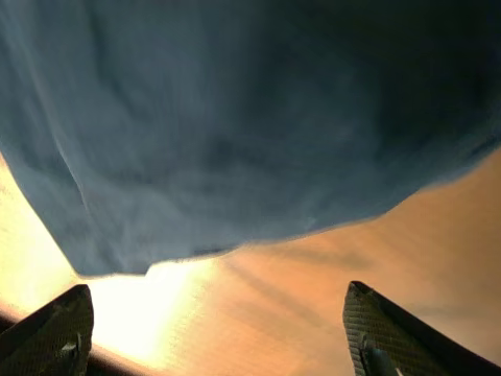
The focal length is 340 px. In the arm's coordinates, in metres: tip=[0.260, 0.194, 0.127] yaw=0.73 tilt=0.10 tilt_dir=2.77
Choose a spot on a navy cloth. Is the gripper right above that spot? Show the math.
Navy cloth: pixel (209, 125)
Going straight down, the gripper lands at: (227, 171)
Error right in the picture ≈ -0.011 m
Error up in the picture ≈ 0.030 m
Picture right, in the arm's axes = (cos(yaw), sin(yaw)) = (cos(0.73), sin(0.73)) = (0.745, 0.667)
Picture up, in the arm's axes = (-sin(yaw), cos(yaw)) = (-0.667, 0.745)
Move = error right · picture right + error up · picture up = -0.011 · (0.745, 0.667) + 0.030 · (-0.667, 0.745) = (-0.028, 0.015) m
Target = tip + move = (0.260, 0.194) + (-0.028, 0.015) = (0.232, 0.209) m
Distance to move = √((-0.028)² + 0.015²) = 0.032 m
Lined up (within 0.02 m)? 0.032 ≥ 0.02, so no
